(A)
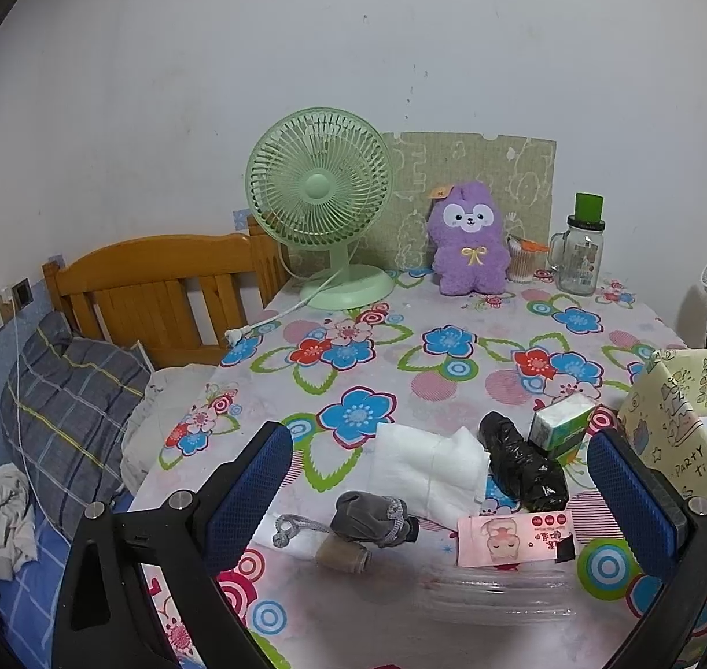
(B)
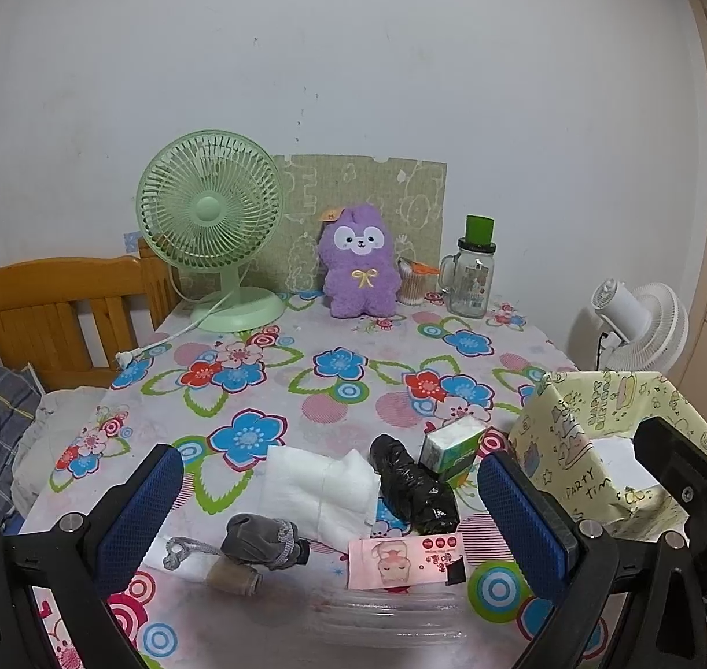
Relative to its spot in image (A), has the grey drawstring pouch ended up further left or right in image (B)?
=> Left
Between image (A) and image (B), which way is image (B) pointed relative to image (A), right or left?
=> Right
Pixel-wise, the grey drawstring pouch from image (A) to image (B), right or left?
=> Left
